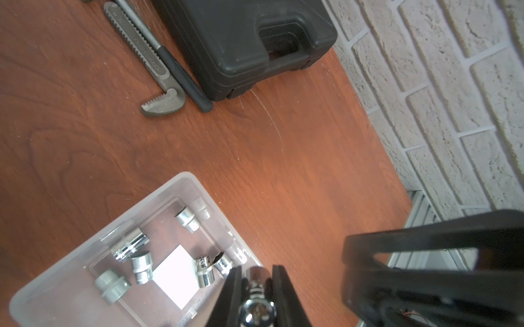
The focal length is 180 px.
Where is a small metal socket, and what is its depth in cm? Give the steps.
Location: (140, 259)
Edges: (139, 253), (146, 282)
Apparent span = √((146 − 139)² + (282 − 253)²) = 30 px
Physical span ≈ 2.6 cm
Distance from the camera = focal length × physical span ÷ apparent span = 180 × 2.6 ÷ 30 = 15.6 cm
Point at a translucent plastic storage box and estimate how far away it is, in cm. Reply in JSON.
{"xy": [60, 300], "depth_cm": 14.7}
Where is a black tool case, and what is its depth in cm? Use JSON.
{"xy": [243, 41], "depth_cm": 19.8}
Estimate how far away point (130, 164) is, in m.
0.186
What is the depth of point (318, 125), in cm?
33.5
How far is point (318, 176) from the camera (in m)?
0.309
